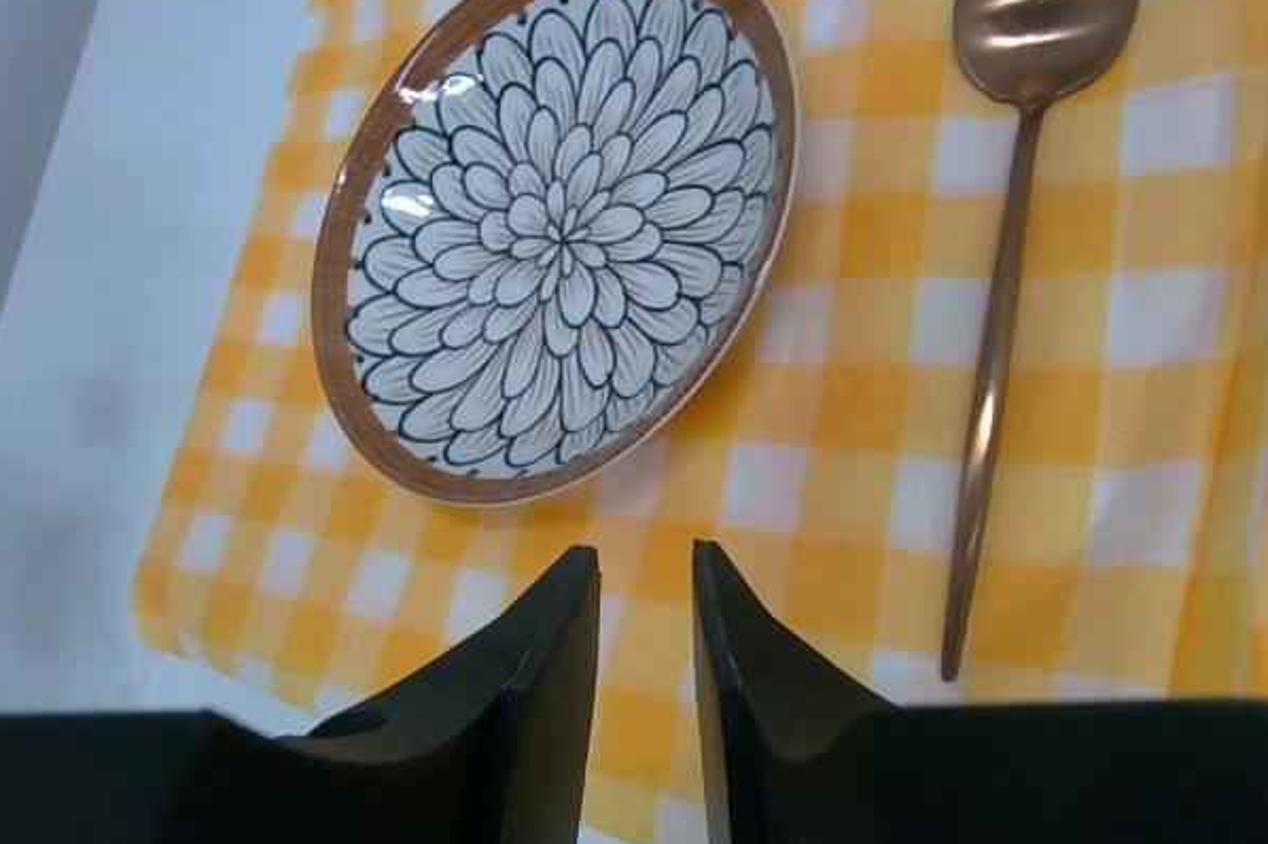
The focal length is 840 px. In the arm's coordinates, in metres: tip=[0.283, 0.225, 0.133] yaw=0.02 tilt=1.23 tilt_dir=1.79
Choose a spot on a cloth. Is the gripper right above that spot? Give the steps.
Cloth: at (1167, 541)
Spot straight below the gripper: (830, 614)
Gap right in the image ≈ 0.083 m
Gap up in the image ≈ 0.009 m
Image right, in the arm's axes = (cos(yaw), sin(yaw)) = (cos(0.02), sin(0.02)) = (1.000, 0.020)
Image up, in the arm's axes = (-sin(yaw), cos(yaw)) = (-0.020, 1.000)
Move = gap right × image right + gap up × image up = 0.083 × (1.000, 0.020) + 0.009 × (-0.020, 1.000) = (0.083, 0.011) m
Target = tip + move = (0.283, 0.225) + (0.083, 0.011) = (0.366, 0.236) m
Distance to move = √(0.083² + 0.011²) = 0.084 m
Lined up (within 0.02 m)? 0.084 ≥ 0.02, so no
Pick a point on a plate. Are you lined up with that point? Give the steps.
Plate: at (558, 204)
Spot straight below the gripper: (830, 614)
Gap right in the image ≈ -0.092 m
Gap up in the image ≈ 0.157 m
Image right, in the arm's axes = (cos(yaw), sin(yaw)) = (cos(0.02), sin(0.02)) = (1.000, 0.020)
Image up, in the arm's axes = (-sin(yaw), cos(yaw)) = (-0.020, 1.000)
Move = gap right × image right + gap up × image up = -0.092 × (1.000, 0.020) + 0.157 × (-0.020, 1.000) = (-0.095, 0.155) m
Target = tip + move = (0.283, 0.225) + (-0.095, 0.155) = (0.188, 0.380) m
Distance to move = √((-0.095)² + 0.155²) = 0.182 m
Lined up (within 0.02 m)? 0.182 ≥ 0.02, so no
